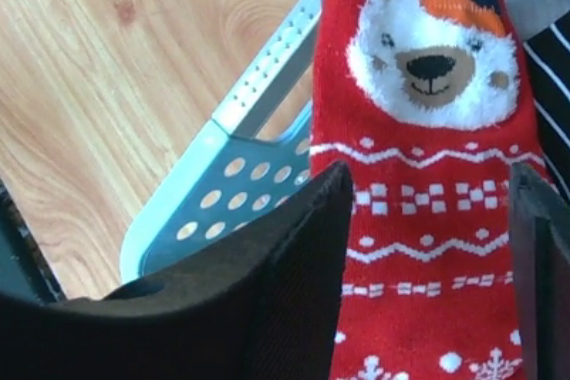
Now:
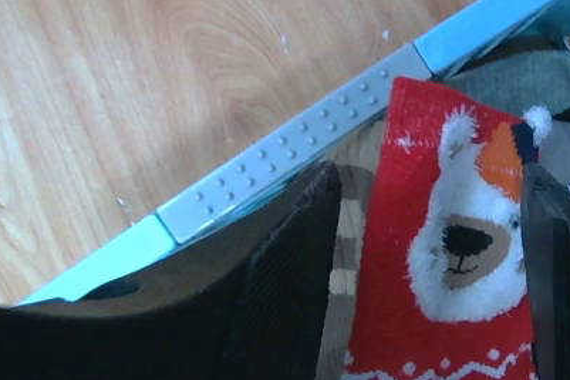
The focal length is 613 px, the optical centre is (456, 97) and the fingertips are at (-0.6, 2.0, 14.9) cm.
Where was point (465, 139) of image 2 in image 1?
out of view
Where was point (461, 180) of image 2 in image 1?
[409, 19]
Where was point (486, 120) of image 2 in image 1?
out of view
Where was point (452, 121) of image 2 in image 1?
out of view
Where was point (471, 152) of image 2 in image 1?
out of view
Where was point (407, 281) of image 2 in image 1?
[352, 79]
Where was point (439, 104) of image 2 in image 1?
out of view
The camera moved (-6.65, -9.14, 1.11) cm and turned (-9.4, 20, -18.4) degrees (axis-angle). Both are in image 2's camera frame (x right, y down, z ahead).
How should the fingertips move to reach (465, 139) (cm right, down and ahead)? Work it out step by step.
Match in image 1: out of view, so can't triangulate
Depth by eye: about 15.7 cm
Right of the camera = (x - centre x) * depth / focal length = (465 - 456) * 15.7 / 613 = 0.2 cm
Down from the camera = (y - centre y) * depth / focal length = (139 - 97) * 15.7 / 613 = 1.1 cm
From the fingertips = (right, down, depth) - fingertips = (0.2, 1.1, 15.7) - (-0.6, 2.0, 14.9) = (0.8, -0.9, 0.8) cm
Would closing now pinch that exact spot? maybe
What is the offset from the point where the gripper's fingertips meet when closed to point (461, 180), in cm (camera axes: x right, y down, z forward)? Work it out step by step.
Match in image 1: (409, 19)
Lens distortion: small
With the camera's turn undone = (409, 19) rotated by (9.4, -20, 18.4) degrees = (225, -147)
Disparity in y = -147 - 180 = -327 px
Pixels from centre = -147 - 97 = -244 px
Depth = (focal length * move down - pixels from centre * move ahead) / disparity = (613 * (-9.14) - (-244) * 1.11) / (-327) = (-5602.82 - (-270.84)) / (-327) = -5331.98 / (-327) = 16.3 cm
Right of the camera = (x - centre x) * depth / focal length = (461 - 456) * 16.3 / 613 = 0.1 cm
Down from the camera = (y - centre y) * depth / focal length = (180 - 97) * 16.3 / 613 = 2.2 cm
From the fingertips = (right, down, depth) - fingertips = (0.1, 2.2, 16.3) - (-0.6, 2.0, 14.9) = (0.7, 0.2, 1.4) cm
Would closing now pinch that exact spot? maybe
